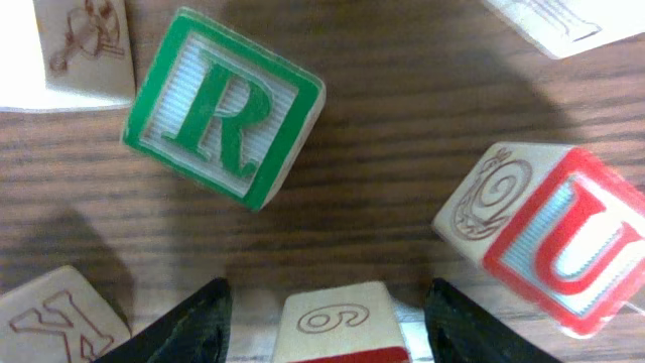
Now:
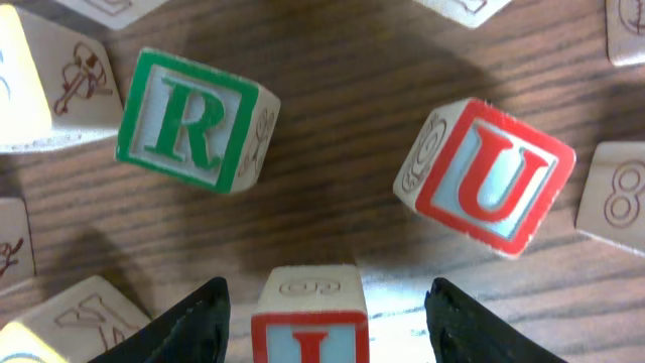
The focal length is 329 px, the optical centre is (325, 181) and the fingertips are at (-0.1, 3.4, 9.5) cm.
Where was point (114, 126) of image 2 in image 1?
[121, 96]
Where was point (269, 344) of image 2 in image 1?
out of view
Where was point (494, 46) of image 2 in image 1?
[577, 82]
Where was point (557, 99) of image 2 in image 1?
[633, 154]
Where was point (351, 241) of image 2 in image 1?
[375, 272]
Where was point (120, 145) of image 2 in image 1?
[130, 127]
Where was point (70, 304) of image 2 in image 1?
[32, 301]
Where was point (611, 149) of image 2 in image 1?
out of view
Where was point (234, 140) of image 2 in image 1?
[278, 146]
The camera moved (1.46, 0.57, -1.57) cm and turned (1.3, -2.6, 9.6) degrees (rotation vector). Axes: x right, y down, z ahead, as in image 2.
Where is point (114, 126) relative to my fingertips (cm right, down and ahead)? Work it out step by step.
Same point in image 1: (121, 96)
Lens distortion: small
With the camera's turn undone = (121, 96) rotated by (-1.3, 2.6, -9.6) degrees = (132, 139)
Parallax in x = 132 - 114 = 18 px
Pixels from centre = 132 - 325 = -193 px
Depth = (focal length * move right - pixels from centre * move ahead) / parallax = (329 * 1.46 - (-193) * (-1.57)) / 18 = (480.34 - 303.01) / 18 = 177.33 / 18 = 9.9 cm
Right of the camera = (x - centre x) * depth / focal length = (114 - 325) * 9.9 / 329 = -6.3 cm
Down from the camera = (y - centre y) * depth / focal length = (126 - 181) * 9.9 / 329 = -1.7 cm
From the fingertips = (right, down, depth) - fingertips = (-6.3, -1.7, 9.9) - (-0.1, 3.4, 9.5) = (-6.2, -5.1, 0.4) cm
Would closing now pinch that exact spot? no
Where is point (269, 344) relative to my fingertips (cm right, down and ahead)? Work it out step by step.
Same point in image 1: out of view, so can't triangulate
Depth by eye ≈ 8.0 cm
Right of the camera = (x - centre x) * depth / focal length = (269 - 325) * 8.0 / 329 = -1.4 cm
Down from the camera = (y - centre y) * depth / focal length = (344 - 181) * 8.0 / 329 = 4.0 cm
From the fingertips = (right, down, depth) - fingertips = (-1.4, 4.0, 8.0) - (-0.1, 3.4, 9.5) = (-1.3, 0.6, -1.5) cm
Would closing now pinch that exact spot? yes
